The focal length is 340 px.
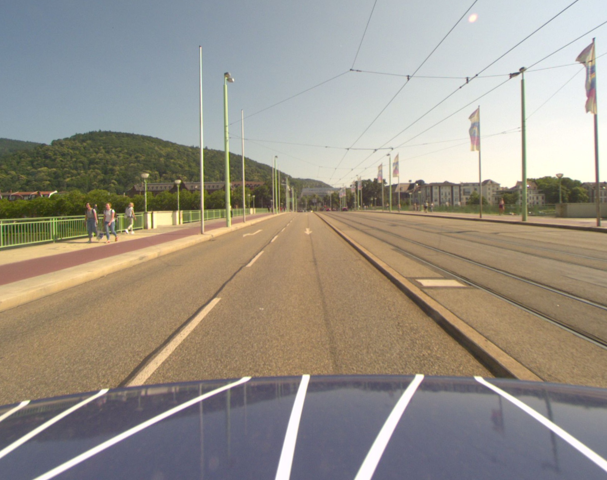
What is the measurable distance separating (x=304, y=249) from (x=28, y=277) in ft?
26.4

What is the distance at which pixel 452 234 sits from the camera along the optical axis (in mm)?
16095

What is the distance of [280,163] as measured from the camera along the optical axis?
6725cm

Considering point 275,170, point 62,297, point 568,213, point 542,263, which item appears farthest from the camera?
point 275,170

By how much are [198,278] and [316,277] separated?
9.27ft

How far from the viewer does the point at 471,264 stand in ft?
27.9

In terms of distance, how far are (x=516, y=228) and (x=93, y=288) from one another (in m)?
22.3

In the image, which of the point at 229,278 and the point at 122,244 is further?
the point at 122,244

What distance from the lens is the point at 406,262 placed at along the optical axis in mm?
8913

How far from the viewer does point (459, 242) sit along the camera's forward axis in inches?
502

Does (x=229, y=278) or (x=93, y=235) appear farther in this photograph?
(x=93, y=235)

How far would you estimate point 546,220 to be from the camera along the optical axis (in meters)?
23.7

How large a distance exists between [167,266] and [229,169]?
14.2m

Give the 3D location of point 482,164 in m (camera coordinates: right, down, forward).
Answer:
(15.72, -6.72, 28.92)

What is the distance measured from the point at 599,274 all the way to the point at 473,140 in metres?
25.0

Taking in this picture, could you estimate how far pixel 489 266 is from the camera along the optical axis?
317 inches

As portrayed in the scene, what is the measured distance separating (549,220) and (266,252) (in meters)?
22.0

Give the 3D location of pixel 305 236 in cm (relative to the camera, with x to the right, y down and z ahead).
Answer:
(8, -25, 1781)

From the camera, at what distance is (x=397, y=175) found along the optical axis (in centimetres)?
5488

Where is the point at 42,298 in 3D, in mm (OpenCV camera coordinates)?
(-4819, 1050, 6369)

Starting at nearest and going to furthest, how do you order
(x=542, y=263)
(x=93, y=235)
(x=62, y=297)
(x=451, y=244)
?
(x=62, y=297), (x=542, y=263), (x=451, y=244), (x=93, y=235)

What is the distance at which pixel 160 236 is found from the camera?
17.5 m

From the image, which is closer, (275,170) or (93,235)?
(93,235)
